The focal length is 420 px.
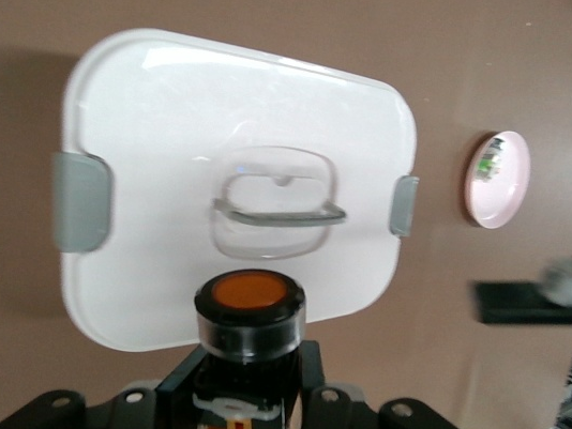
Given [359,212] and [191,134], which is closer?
[191,134]

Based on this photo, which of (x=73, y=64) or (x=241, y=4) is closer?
(x=73, y=64)

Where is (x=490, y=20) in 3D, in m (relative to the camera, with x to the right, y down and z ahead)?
(0.338, -0.321, 0.690)

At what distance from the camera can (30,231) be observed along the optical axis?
0.390 m

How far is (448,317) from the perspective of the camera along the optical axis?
811 mm

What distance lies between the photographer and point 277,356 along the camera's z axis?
117 millimetres

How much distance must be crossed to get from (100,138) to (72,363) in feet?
0.953

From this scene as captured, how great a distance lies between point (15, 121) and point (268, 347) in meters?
0.366

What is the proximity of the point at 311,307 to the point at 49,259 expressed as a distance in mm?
262

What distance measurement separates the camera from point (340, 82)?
36.0 centimetres

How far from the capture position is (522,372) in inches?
41.33

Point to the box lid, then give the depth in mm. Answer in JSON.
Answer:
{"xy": [236, 120], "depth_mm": 315}

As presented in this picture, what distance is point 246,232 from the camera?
341 millimetres

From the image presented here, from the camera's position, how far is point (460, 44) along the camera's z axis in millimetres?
664

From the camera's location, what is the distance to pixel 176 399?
11.7 centimetres

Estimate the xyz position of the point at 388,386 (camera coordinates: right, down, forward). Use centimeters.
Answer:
(18.7, 31.5, 75.1)

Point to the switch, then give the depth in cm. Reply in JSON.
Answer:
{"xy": [250, 318], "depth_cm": 11.5}

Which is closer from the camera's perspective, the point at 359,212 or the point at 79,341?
the point at 359,212

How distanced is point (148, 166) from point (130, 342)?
0.133m
